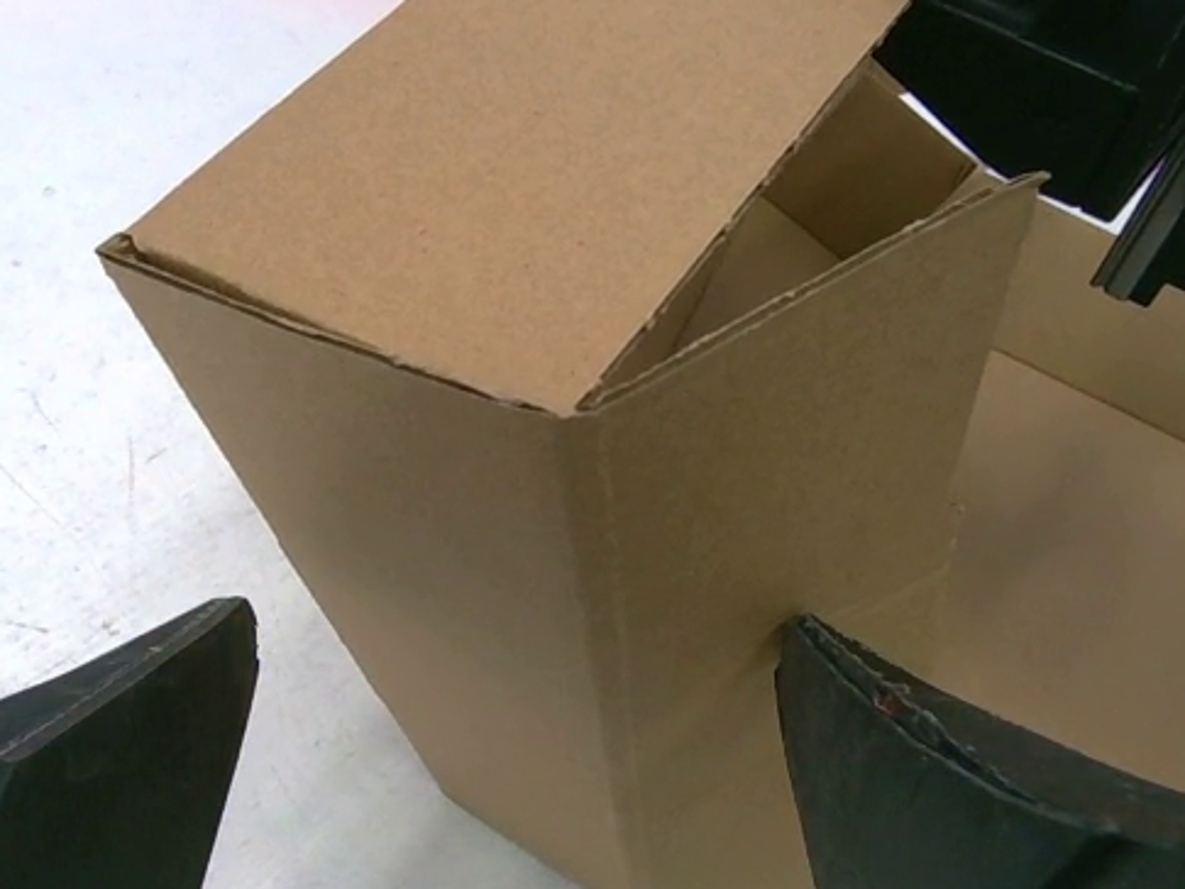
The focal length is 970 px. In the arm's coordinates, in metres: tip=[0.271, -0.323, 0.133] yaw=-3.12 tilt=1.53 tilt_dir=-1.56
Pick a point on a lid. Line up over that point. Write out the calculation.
Lid: pixel (487, 191)
Spot straight below the gripper: (512, 629)
Error right in the image: about -0.014 m
Error up in the image: about 0.021 m
Image right, in the arm's axes = (cos(yaw), sin(yaw)) = (cos(-3.12), sin(-3.12)) = (-1.000, -0.022)
Image up, in the arm's axes = (-sin(yaw), cos(yaw)) = (0.022, -1.000)
Move = error right * image right + error up * image up = -0.014 * (-1.000, -0.022) + 0.021 * (0.022, -1.000) = (0.014, -0.021) m
Goal = tip + move = (0.271, -0.323) + (0.014, -0.021) = (0.285, -0.344) m
Distance to move = sqrt(0.014^2 + (-0.021)^2) = 0.025 m
Lined up before the move (within 0.02 m)? 0.025 >= 0.02, so no
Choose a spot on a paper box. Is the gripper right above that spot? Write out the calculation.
Paper box: pixel (585, 379)
Spot straight below the gripper: (512, 629)
Error right in the image: about -0.002 m
Error up in the image: about -0.008 m (measured in the arm's xy plane; from this camera angle, the point appears above the landing spot)
Image right, in the arm's axes = (cos(yaw), sin(yaw)) = (cos(-3.12), sin(-3.12)) = (-1.000, -0.022)
Image up, in the arm's axes = (-sin(yaw), cos(yaw)) = (0.022, -1.000)
Move = error right * image right + error up * image up = -0.002 * (-1.000, -0.022) + (-0.008) * (0.022, -1.000) = (0.002, 0.008) m
Goal = tip + move = (0.271, -0.323) + (0.002, 0.008) = (0.273, -0.315) m
Distance to move = sqrt(0.002^2 + 0.008^2) = 0.008 m
Lined up (within 0.02 m)? 0.008 < 0.02, so yes
